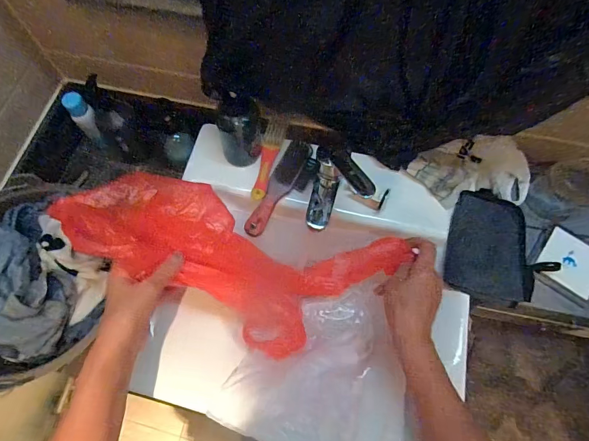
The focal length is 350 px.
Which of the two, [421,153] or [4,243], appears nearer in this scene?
[4,243]

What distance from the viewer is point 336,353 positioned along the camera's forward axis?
1.590 feet

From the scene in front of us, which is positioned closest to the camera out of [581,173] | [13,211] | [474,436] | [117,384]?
[117,384]

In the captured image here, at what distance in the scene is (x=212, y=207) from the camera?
15.19 inches

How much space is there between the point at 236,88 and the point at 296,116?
0.095 meters

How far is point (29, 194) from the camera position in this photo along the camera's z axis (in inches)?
17.22

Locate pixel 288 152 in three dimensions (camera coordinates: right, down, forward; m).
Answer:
(-0.010, -0.101, 0.517)

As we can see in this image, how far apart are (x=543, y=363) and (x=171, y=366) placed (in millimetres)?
549

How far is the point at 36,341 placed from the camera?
37.3cm

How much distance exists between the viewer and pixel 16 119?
1.676 ft

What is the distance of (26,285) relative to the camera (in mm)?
366

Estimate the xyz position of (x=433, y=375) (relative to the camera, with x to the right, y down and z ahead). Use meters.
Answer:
(0.150, 0.169, 0.395)

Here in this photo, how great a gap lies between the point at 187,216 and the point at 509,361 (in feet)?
1.778

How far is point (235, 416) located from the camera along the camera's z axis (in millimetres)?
406

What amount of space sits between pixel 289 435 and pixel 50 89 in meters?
0.638

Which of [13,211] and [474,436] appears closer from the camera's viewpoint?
[474,436]

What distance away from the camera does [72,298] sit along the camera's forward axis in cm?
39.9

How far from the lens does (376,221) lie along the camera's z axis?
0.522m

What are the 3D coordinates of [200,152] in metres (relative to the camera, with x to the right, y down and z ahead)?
(-0.151, -0.108, 0.539)

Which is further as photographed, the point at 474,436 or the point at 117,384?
the point at 474,436

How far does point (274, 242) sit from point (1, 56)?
483mm

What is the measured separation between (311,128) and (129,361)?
1.255ft

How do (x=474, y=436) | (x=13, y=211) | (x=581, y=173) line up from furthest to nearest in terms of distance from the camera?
(x=581, y=173) > (x=13, y=211) > (x=474, y=436)
